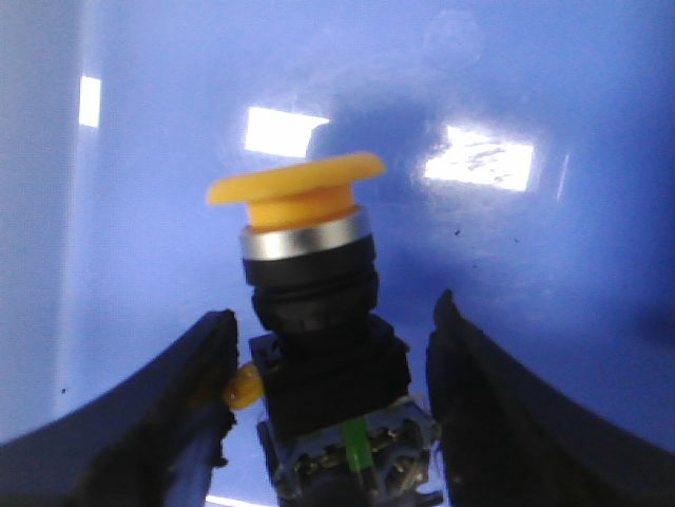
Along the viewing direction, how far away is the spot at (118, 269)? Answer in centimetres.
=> Roughly 16.9 cm
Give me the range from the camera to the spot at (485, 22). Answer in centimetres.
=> Roughly 14.7 cm
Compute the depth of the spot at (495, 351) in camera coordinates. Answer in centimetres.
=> Roughly 9.9 cm
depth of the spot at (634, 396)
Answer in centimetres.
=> Roughly 15.6 cm
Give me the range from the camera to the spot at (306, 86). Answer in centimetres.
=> Roughly 15.5 cm
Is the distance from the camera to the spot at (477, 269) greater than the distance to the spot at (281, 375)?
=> Yep
